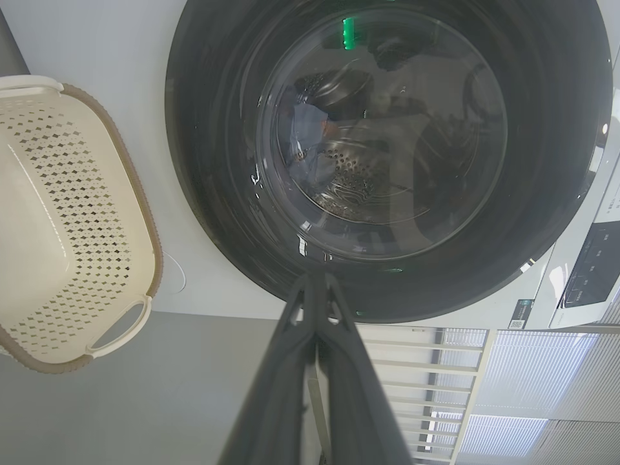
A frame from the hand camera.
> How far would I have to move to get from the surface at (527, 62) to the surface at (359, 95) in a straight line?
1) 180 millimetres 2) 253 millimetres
1
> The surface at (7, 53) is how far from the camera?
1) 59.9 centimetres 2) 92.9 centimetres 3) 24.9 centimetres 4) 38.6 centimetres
4
